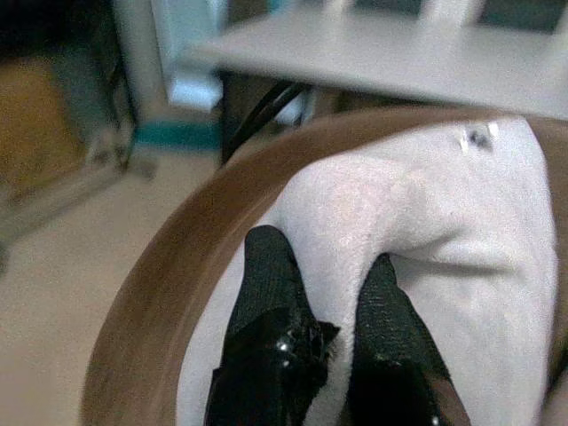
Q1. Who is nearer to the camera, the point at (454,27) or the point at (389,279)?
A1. The point at (389,279) is nearer the lens.

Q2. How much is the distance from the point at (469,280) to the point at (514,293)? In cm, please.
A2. Roughly 1.8 cm in a straight line.

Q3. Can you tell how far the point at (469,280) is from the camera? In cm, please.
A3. Looks like 10.1 cm.

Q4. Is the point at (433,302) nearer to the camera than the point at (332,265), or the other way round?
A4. It's the point at (332,265).

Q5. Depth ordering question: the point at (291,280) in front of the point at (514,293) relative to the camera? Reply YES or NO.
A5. YES

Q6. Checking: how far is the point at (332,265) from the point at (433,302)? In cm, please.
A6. The distance is about 4.7 cm.

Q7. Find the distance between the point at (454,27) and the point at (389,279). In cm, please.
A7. About 117.1 cm, straight-line.

